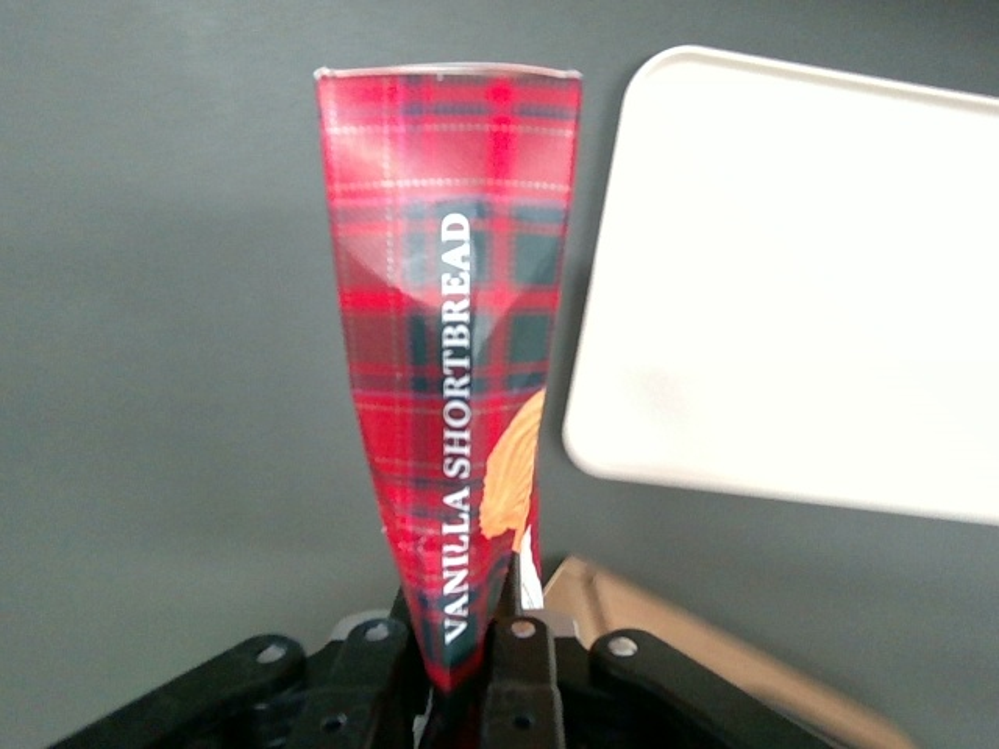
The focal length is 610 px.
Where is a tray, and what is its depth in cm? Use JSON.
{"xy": [812, 298], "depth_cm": 38.7}
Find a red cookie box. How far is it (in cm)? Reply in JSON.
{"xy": [453, 345], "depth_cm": 8.9}
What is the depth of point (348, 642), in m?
0.114
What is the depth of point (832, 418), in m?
0.413
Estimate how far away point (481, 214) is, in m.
0.085
